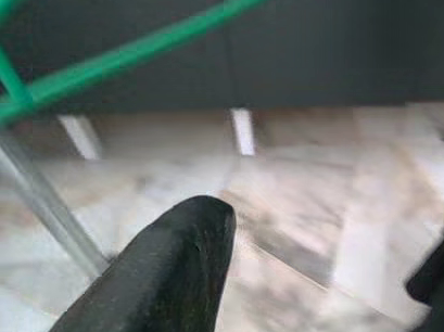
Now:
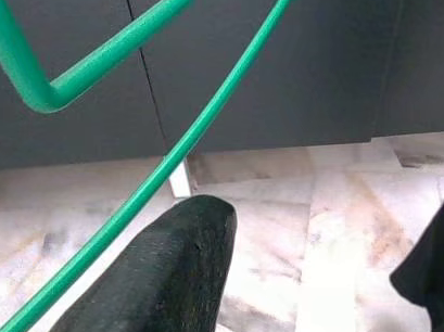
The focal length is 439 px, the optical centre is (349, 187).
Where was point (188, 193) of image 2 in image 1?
[251, 152]
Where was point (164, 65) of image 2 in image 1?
[240, 28]
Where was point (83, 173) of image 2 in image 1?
[170, 133]
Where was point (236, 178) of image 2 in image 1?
[291, 143]
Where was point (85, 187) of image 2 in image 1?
[171, 143]
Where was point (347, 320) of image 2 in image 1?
[379, 261]
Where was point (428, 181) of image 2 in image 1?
out of view
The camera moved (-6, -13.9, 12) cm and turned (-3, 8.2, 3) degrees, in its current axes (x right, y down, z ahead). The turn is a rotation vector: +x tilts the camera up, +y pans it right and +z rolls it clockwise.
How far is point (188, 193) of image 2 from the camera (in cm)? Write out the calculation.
In image 1: (251, 152)
Lens distortion: small
Without the rotation = (251, 152) rotated by (3, -8.2, -3) degrees = (179, 134)
Disparity in y = 134 - 193 = -59 px
Pixels from centre = 134 - 187 = -53 px
Depth = (focal length * move down - pixels from centre * move ahead) / disparity = (439 * (-13.9) - (-53) * 12) / (-59) = (-6102.1 - (-636)) / (-59) = -5466.1 / (-59) = 92.6 cm
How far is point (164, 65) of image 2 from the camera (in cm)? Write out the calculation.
In image 1: (240, 28)
Lens distortion: small
Without the rotation = (240, 28) rotated by (3, -8.2, -3) degrees = (158, 1)
Disparity in y = 1 - 65 = -64 px
Pixels from centre = 1 - 187 = -186 px
Depth = (focal length * move down - pixels from centre * move ahead) / disparity = (439 * (-13.9) - (-186) * 12) / (-64) = (-6102.1 - (-2232)) / (-64) = -3870.1 / (-64) = 60.5 cm
